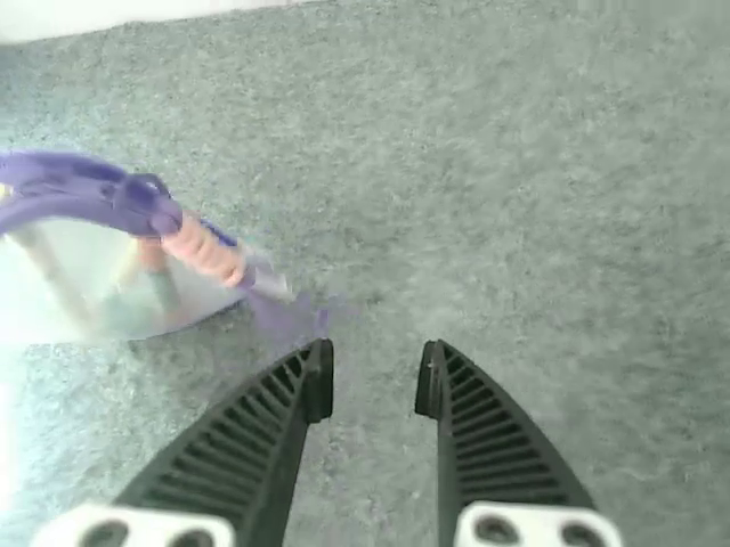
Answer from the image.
Is point column 97, row 90 nearer than 1 m to the camera or not?
Answer: Yes
Is point column 526, row 108 nearer than 0.8 m to the camera or not?
Answer: Yes
Is the purple tassel at column 285, row 305 nearer than 0.16 m to the camera or not?
Answer: No
Is point column 494, row 417 nearer than 0.05 m to the camera or not?
Answer: No
Is point column 629, row 357 nearer than 0.14 m to the camera or not?
Answer: No
Is point column 297, row 119 nearer than 0.2 m to the camera or not?
Answer: No
